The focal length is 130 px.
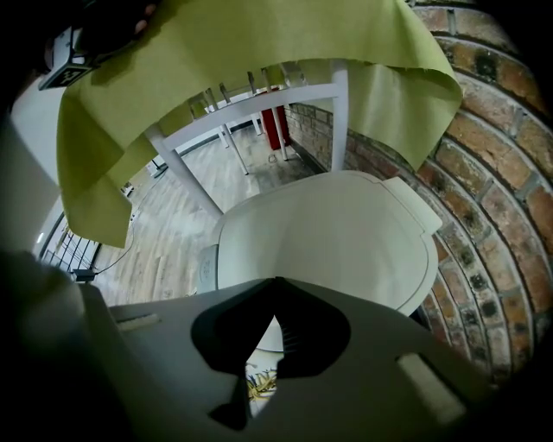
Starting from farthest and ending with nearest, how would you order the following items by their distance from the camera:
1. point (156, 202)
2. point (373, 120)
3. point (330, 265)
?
1. point (156, 202)
2. point (373, 120)
3. point (330, 265)

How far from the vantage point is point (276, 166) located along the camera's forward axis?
100.7cm

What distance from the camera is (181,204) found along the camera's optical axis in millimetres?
1058

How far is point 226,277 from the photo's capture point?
0.439ft

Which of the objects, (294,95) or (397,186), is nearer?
(397,186)

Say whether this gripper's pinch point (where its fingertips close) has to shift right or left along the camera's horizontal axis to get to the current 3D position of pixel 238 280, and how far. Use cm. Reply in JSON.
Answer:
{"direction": "left", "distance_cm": 3.3}

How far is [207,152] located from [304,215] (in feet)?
7.000

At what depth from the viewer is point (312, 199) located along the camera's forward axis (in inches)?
6.12

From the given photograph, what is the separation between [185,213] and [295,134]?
1.094m

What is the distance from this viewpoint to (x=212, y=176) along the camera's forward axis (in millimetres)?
1199

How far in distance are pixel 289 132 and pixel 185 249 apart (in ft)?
4.079

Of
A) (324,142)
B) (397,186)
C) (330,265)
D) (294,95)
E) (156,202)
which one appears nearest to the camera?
(330,265)

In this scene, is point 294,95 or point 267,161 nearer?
point 294,95

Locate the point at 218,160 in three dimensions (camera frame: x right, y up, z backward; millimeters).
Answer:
(-689, 662, -1411)

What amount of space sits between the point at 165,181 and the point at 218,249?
2.151 m

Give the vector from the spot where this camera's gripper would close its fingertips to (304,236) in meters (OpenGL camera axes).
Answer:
(0.038, 0.031, -0.033)

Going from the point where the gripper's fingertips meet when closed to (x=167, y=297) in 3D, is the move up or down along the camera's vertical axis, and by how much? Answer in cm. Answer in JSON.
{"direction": "down", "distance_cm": 43.2}

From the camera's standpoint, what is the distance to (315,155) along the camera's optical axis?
73.6cm

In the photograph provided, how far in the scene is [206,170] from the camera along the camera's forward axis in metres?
1.333

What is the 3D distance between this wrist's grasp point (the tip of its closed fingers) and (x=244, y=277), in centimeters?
3.7

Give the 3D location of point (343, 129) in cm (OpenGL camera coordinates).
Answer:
(14.3, 18.4, -23.2)

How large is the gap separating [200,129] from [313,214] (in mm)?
223

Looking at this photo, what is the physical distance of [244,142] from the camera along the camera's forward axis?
1524 millimetres

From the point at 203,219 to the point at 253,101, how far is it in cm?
87.0

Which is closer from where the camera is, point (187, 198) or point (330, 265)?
point (330, 265)

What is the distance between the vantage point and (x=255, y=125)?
1.574 metres

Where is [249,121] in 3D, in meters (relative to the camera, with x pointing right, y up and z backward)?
(-0.480, 1.685, -2.011)
